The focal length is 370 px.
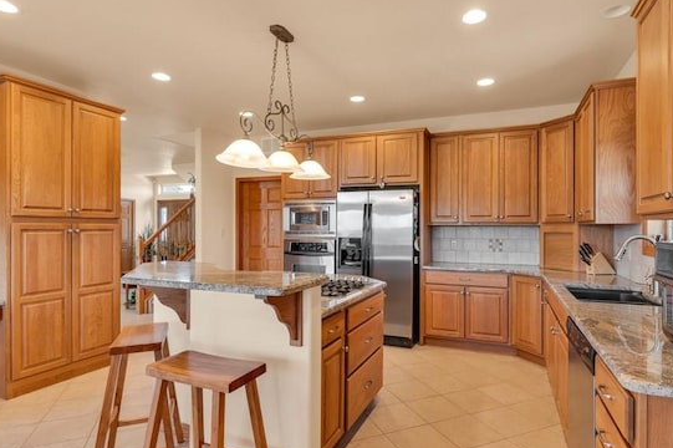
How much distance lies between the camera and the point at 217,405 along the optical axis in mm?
1465

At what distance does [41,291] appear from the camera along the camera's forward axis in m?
3.15

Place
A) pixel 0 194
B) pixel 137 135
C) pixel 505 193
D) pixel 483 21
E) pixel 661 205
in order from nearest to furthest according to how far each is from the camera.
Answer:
pixel 661 205 → pixel 483 21 → pixel 0 194 → pixel 505 193 → pixel 137 135

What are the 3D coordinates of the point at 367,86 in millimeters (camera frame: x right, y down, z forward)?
(311, -1334, 3649)

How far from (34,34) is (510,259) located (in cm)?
479

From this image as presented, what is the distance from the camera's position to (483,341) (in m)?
3.90

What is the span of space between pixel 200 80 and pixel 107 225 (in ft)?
5.29

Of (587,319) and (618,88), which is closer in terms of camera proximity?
(587,319)

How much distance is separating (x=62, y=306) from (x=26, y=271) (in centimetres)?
40

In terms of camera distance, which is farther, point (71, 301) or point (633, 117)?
point (71, 301)

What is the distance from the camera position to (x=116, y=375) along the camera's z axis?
1.90m

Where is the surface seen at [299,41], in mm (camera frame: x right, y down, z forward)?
(-266, -1340, 2803)

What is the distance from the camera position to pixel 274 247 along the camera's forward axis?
19.1 ft

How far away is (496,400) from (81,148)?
405 cm

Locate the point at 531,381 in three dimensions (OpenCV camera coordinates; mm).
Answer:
(1706, 1372, 3133)

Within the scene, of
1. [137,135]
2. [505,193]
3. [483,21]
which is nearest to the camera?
[483,21]

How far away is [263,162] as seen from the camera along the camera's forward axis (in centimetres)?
229

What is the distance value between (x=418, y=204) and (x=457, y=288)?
1.01m

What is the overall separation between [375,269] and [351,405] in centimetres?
212

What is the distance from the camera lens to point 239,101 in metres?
4.22

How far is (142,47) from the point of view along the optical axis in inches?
117

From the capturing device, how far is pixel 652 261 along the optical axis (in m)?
2.47

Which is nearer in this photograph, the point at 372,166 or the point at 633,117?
the point at 633,117
